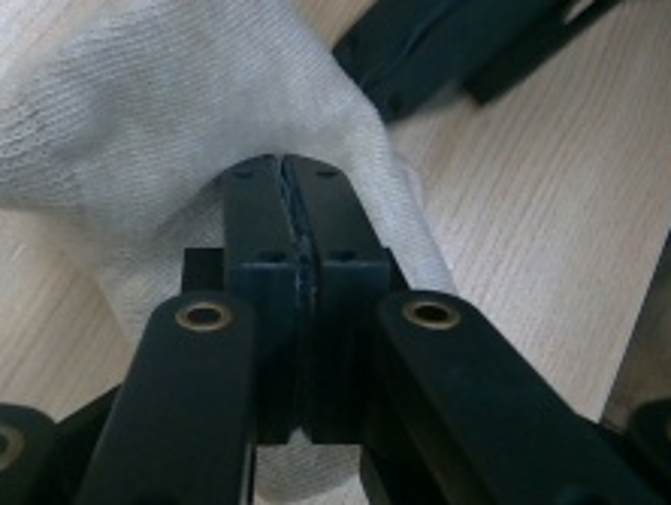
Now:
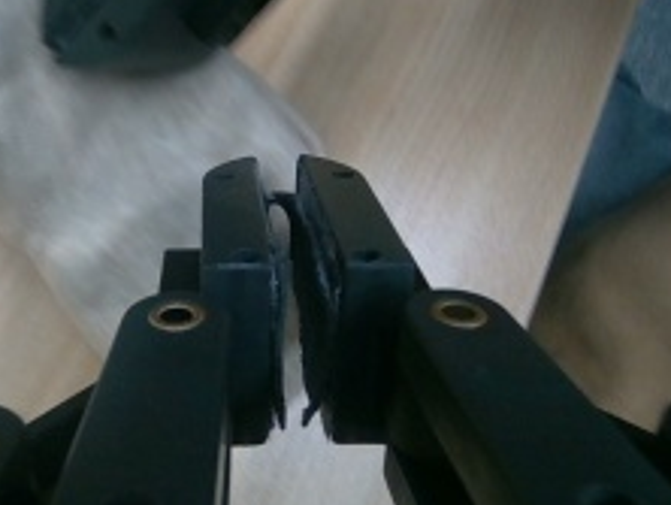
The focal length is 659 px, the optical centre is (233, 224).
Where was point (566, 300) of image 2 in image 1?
[651, 326]
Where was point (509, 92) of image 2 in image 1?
[609, 103]
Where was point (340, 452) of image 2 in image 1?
hidden
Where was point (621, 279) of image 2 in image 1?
out of view
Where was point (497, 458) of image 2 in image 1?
on the gripper
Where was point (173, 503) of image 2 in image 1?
on the gripper
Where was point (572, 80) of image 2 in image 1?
out of view
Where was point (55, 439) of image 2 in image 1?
on the gripper
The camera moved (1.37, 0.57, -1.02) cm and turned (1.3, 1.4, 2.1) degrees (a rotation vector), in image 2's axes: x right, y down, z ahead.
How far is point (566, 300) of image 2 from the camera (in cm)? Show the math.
Same point in image 1: (651, 326)
Lens distortion: small
Without the rotation = (651, 326) rotated by (-1.3, -1.4, -2.1) degrees = (634, 325)
Shift in x = 634 - 566 = 68 px
Pixels from centre = 634 - 233 = 401 px
Depth = (focal length × move right - pixels from centre × move ahead) / shift = (659 × 1.37 - 401 × (-1.02)) / 68 = (902.83 - (-409.02)) / 68 = 1311.85 / 68 = 19.3 cm
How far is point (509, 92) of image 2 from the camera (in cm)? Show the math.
Same point in image 1: (609, 103)
Lens distortion: small
Without the rotation = (609, 103) rotated by (-1.3, -1.4, -2.1) degrees = (582, 107)
Shift in x = 582 - 509 = 73 px
Pixels from centre = 582 - 233 = 349 px
Depth = (focal length × move right - pixels from centre × move ahead) / shift = (659 × 1.37 - 349 × (-1.02)) / 73 = (902.83 - (-355.98)) / 73 = 1258.81 / 73 = 17.2 cm
